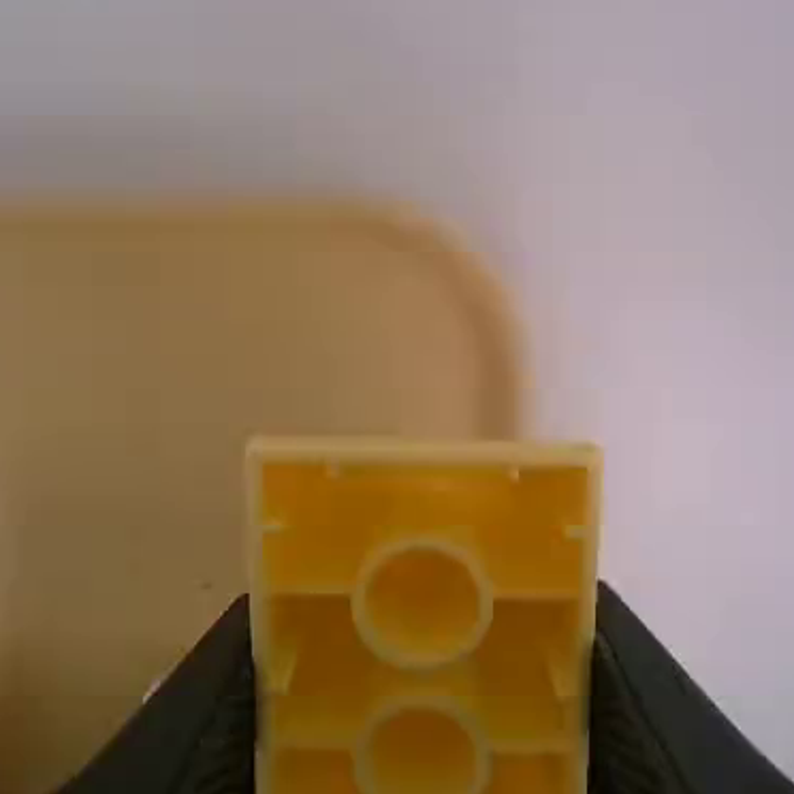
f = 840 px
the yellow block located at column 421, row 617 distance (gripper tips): 15 mm
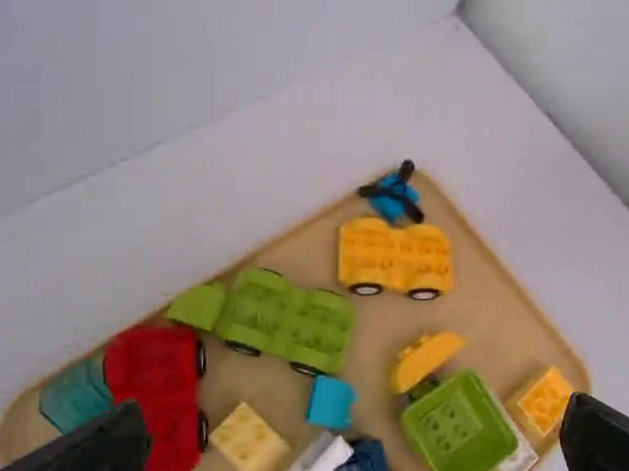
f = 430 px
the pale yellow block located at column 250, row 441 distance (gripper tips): 218 mm
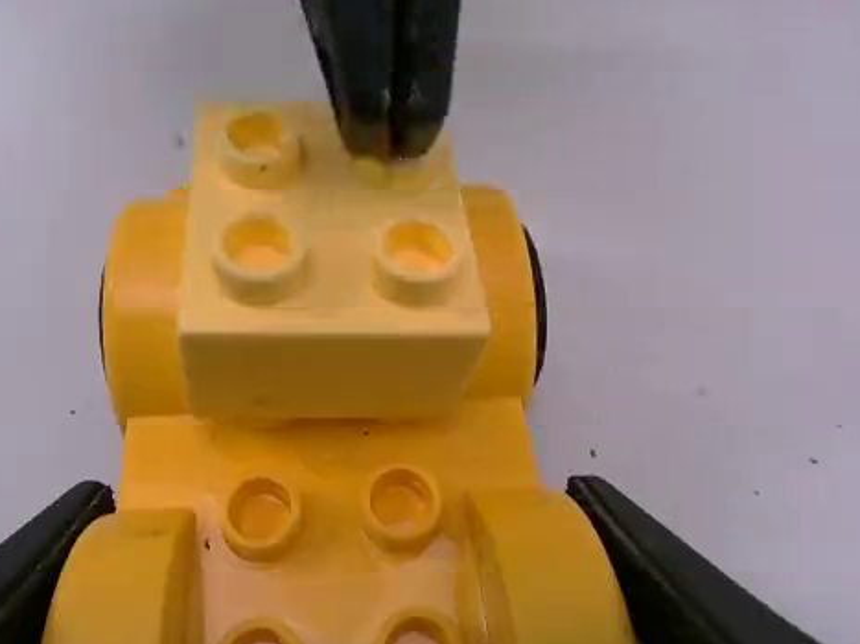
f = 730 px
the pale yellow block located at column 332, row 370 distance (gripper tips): 28 mm
